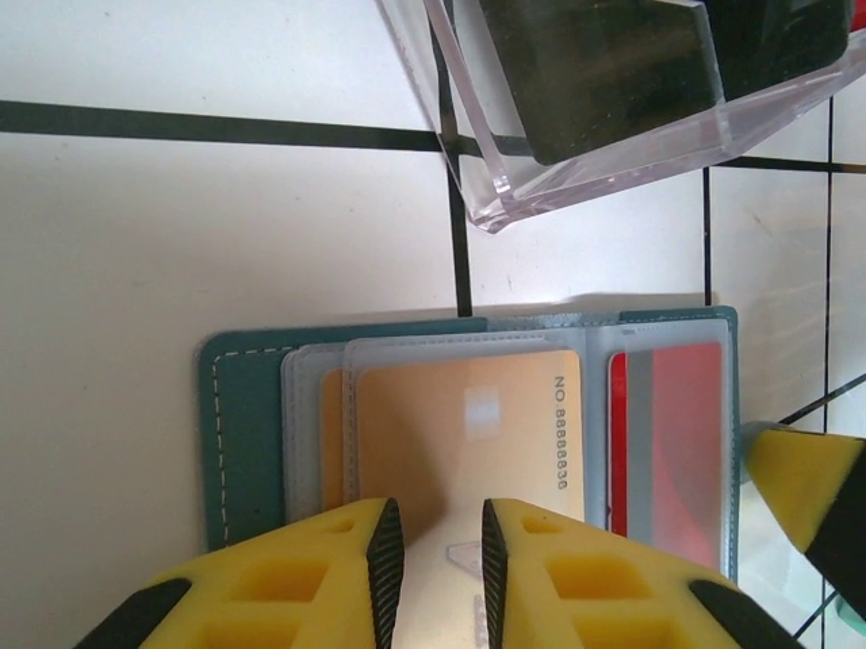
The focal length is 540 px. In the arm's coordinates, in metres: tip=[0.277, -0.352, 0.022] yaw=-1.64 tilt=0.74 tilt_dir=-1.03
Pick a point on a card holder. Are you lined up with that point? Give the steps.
Card holder: pixel (245, 421)
Going straight down, the gripper lands at: (417, 510)
Offset right in the image ≈ -0.028 m
Offset up in the image ≈ 0.019 m
Image right, in the arm's axes = (cos(yaw), sin(yaw)) = (cos(-1.64), sin(-1.64)) = (-0.069, -0.998)
Image up, in the arm's axes = (-sin(yaw), cos(yaw)) = (0.998, -0.069)
Move = offset right · image right + offset up · image up = -0.028 · (-0.069, -0.998) + 0.019 · (0.998, -0.069) = (0.021, 0.027) m
Goal = tip + move = (0.277, -0.352) + (0.021, 0.027) = (0.298, -0.325) m
Length of the move = √(0.021² + 0.027²) = 0.034 m
Lined up (within 0.02 m)? 0.034 ≥ 0.02, so no
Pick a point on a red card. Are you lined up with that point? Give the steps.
Red card: pixel (684, 433)
Going straight down, the gripper lands at: (417, 510)
Offset right in the image ≈ 0.085 m
Offset up in the image ≈ 0.002 m
Image right, in the arm's axes = (cos(yaw), sin(yaw)) = (cos(-1.64), sin(-1.64)) = (-0.069, -0.998)
Image up, in the arm's axes = (-sin(yaw), cos(yaw)) = (0.998, -0.069)
Move = offset right · image right + offset up · image up = 0.085 · (-0.069, -0.998) + 0.002 · (0.998, -0.069) = (-0.004, -0.085) m
Goal = tip + move = (0.277, -0.352) + (-0.004, -0.085) = (0.273, -0.437) m
Length of the move = √((-0.004)² + (-0.085)²) = 0.085 m
Lined up (within 0.02 m)? 0.085 ≥ 0.02, so no
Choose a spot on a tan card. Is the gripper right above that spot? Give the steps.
Tan card: pixel (460, 433)
Going straight down, the gripper lands at: (417, 510)
Offset right in the image ≈ 0.009 m
Offset up in the image ≈ 0.014 m
Image right, in the arm's axes = (cos(yaw), sin(yaw)) = (cos(-1.64), sin(-1.64)) = (-0.069, -0.998)
Image up, in the arm's axes = (-sin(yaw), cos(yaw)) = (0.998, -0.069)
Move = offset right · image right + offset up · image up = 0.009 · (-0.069, -0.998) + 0.014 · (0.998, -0.069) = (0.013, -0.010) m
Goal = tip + move = (0.277, -0.352) + (0.013, -0.010) = (0.290, -0.362) m
Length of the move = √(0.013² + (-0.010)²) = 0.016 m
Lined up (within 0.02 m)? 0.016 < 0.02, so yes
